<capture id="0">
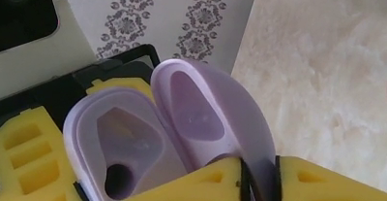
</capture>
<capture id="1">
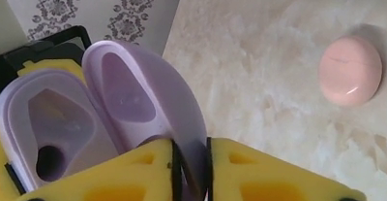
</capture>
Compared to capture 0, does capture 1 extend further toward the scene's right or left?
right

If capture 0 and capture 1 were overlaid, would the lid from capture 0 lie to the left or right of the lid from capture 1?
right

